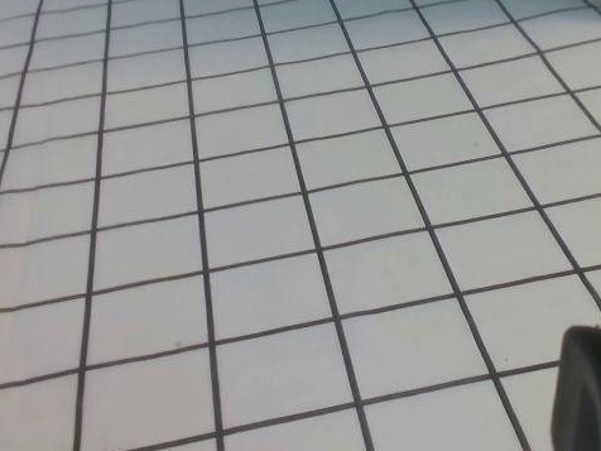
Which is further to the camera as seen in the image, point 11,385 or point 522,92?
point 522,92

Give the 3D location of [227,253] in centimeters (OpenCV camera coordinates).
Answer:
(-3.0, 1.1, 31.8)

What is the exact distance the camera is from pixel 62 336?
0.973ft

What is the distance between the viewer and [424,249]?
0.306 metres

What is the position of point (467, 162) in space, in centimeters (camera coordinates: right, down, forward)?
(7.5, -2.8, 34.2)

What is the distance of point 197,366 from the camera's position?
0.909 ft

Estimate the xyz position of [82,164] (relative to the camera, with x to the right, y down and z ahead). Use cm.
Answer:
(-10.5, -2.9, 37.6)

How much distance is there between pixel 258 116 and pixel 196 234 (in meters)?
0.087

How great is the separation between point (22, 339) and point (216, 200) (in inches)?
3.87

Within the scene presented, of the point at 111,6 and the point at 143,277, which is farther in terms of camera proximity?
the point at 111,6

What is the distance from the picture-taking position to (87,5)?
506 mm

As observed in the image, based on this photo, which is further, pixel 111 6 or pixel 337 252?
pixel 111 6

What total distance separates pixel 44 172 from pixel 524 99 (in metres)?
0.235

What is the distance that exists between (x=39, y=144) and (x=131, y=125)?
46 millimetres

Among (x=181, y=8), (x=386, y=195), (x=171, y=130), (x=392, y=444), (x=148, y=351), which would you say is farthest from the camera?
(x=181, y=8)

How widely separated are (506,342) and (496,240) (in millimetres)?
51

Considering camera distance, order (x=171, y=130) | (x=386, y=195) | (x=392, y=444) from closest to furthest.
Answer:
(x=392, y=444) < (x=386, y=195) < (x=171, y=130)

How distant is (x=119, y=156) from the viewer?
379 mm

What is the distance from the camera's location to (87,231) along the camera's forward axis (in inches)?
13.36

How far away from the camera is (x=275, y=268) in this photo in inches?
12.13

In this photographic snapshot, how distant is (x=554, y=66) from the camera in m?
0.391

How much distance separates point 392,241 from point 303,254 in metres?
0.036

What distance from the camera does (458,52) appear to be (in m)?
0.412
